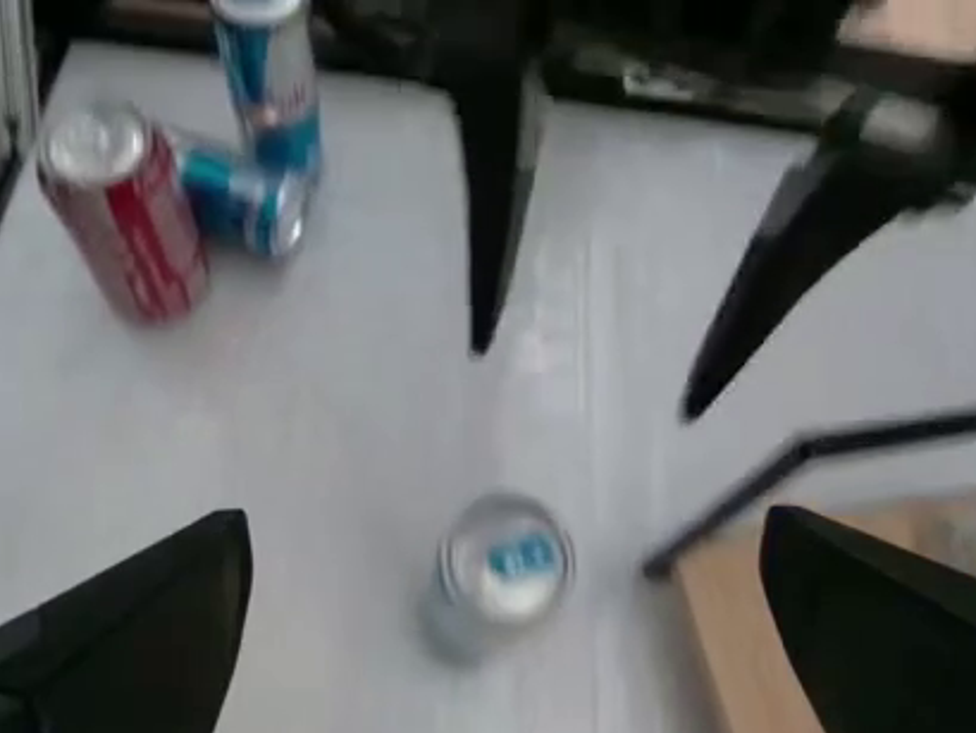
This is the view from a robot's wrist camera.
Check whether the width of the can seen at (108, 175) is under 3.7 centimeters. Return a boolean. false
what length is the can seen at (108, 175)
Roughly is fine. 12 centimeters
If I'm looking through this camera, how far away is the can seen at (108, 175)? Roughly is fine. 36 centimeters
